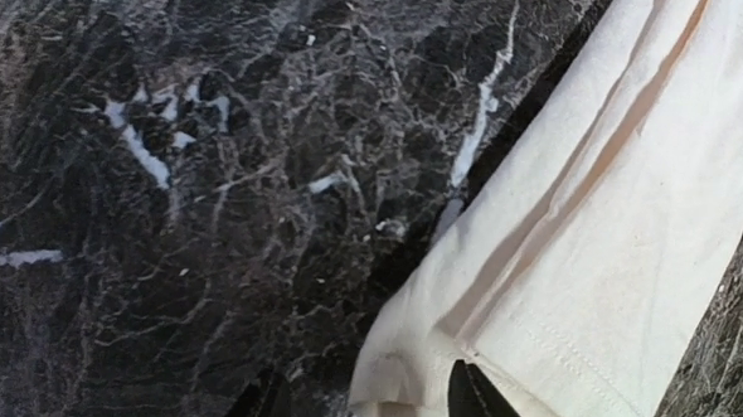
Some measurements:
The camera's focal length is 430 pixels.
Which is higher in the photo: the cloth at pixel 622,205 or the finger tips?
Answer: the cloth at pixel 622,205
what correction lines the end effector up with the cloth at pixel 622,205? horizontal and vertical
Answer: right 7.3 cm; up 3.1 cm
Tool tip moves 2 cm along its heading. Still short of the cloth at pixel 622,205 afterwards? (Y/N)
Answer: Y
